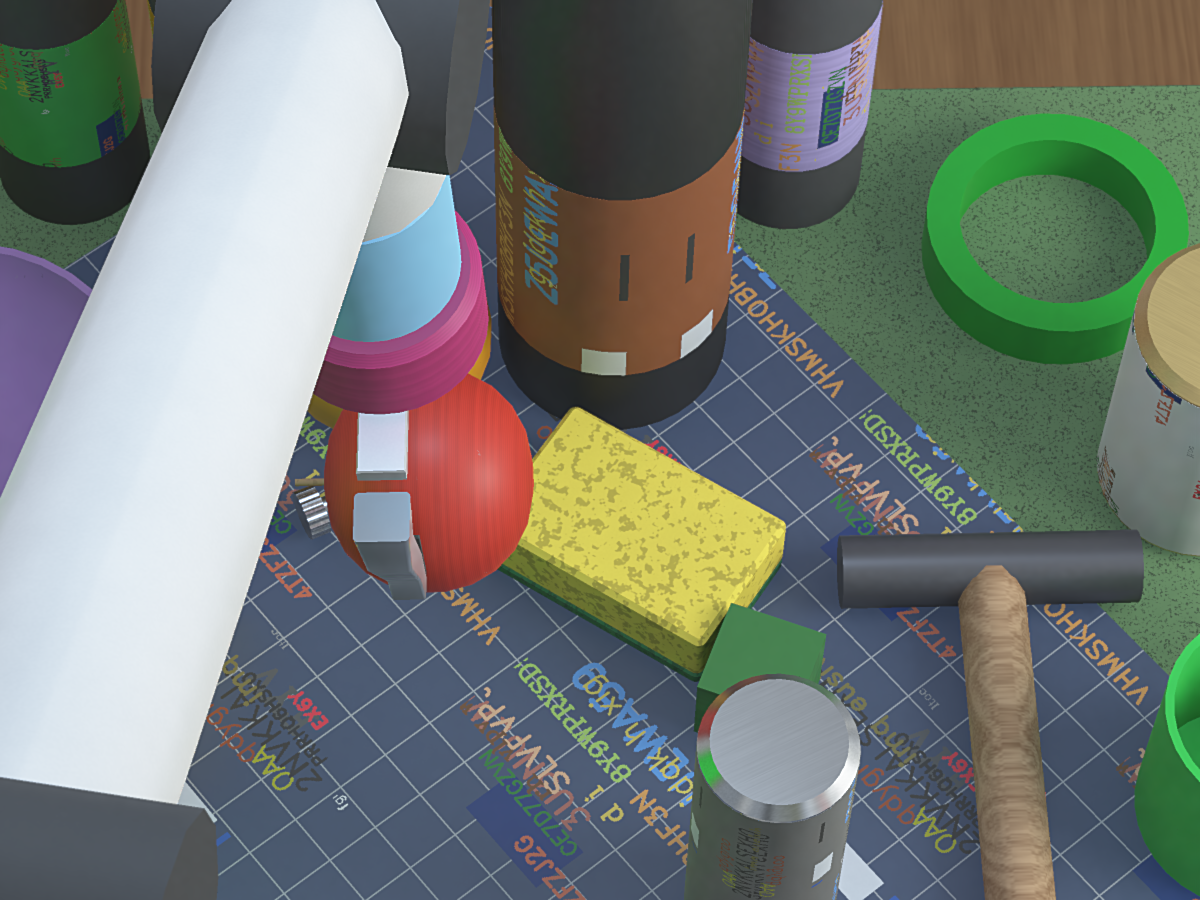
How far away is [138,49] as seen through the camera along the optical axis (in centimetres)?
248.1

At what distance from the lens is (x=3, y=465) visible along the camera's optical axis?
1.38m

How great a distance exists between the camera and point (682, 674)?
52.82 inches

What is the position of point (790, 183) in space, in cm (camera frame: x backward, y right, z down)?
(-141.7, 7.4, -10.3)

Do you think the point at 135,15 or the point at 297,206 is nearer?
the point at 297,206

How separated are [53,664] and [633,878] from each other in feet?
2.07

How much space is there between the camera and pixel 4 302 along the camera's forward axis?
1401 millimetres

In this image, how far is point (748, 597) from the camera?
52.86 inches

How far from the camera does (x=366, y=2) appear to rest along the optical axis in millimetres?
945

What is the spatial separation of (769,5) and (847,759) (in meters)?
0.30

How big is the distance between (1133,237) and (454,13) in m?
0.56

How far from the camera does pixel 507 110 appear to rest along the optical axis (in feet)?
4.12

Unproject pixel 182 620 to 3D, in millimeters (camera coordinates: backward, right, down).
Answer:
(-726, -83, 34)

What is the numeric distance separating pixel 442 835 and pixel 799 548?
0.18 m

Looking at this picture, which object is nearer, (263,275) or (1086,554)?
(263,275)

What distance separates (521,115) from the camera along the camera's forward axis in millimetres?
1246

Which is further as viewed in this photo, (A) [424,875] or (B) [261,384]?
(A) [424,875]
